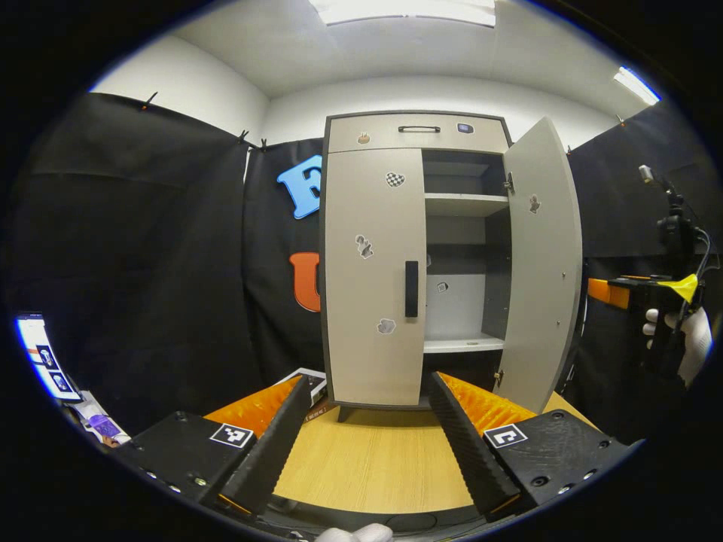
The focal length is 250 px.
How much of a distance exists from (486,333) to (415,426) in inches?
17.52

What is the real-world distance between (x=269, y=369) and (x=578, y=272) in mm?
1337

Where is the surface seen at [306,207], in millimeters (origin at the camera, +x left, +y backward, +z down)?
(264, -1083, -341)

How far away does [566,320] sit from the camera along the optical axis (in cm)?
28.9

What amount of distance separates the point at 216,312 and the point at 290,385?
985 mm

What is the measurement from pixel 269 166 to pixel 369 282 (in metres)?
0.978

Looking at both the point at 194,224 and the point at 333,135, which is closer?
the point at 333,135

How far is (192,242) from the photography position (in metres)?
0.805

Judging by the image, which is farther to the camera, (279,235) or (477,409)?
(279,235)

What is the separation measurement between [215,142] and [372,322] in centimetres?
113.1

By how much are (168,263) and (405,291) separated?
86.1 cm

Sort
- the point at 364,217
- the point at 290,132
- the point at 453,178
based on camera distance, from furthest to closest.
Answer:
1. the point at 290,132
2. the point at 453,178
3. the point at 364,217

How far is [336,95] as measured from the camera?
1373 millimetres

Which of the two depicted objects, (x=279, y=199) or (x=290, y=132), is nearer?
(x=279, y=199)

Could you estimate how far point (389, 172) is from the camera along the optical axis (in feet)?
1.822

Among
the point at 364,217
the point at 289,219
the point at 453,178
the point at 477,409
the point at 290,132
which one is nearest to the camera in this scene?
the point at 477,409

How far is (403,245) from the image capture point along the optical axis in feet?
1.832

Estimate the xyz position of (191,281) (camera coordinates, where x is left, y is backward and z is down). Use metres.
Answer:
(0.691, -0.802, 0.047)

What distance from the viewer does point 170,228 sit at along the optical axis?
706mm

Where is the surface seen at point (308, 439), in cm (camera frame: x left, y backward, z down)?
(17.7, -56.5, 59.7)

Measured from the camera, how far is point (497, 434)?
0.203 ft

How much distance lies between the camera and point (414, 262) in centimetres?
53.7

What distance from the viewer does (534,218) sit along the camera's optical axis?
15.65 inches
